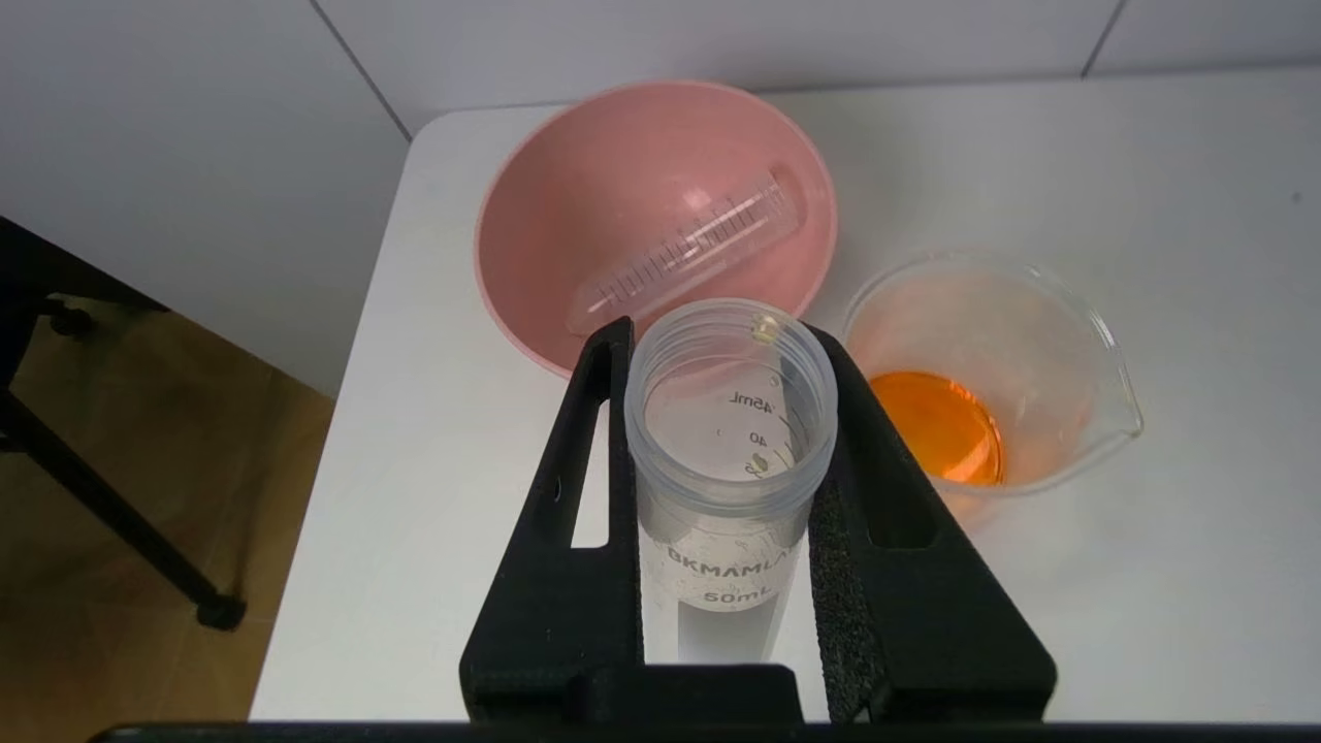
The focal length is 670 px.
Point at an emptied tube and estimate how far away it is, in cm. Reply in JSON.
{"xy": [749, 220], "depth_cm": 31.0}
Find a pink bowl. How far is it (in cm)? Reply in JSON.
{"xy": [663, 142], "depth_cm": 32.3}
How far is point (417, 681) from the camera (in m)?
0.29
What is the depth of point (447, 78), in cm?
39.0
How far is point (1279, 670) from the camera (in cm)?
24.4
